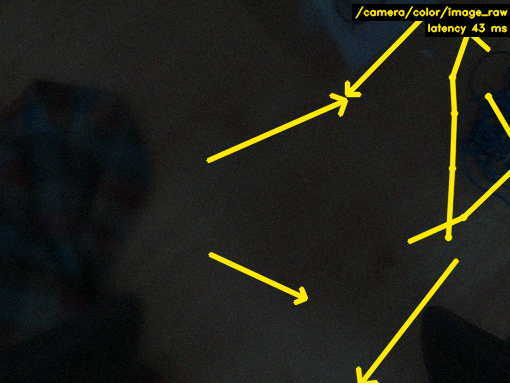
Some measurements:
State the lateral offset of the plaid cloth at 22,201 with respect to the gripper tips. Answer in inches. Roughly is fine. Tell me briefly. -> 8 inches to the left or so.
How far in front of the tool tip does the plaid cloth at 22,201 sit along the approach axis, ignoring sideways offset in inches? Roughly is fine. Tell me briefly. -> Looks like 7 inches.
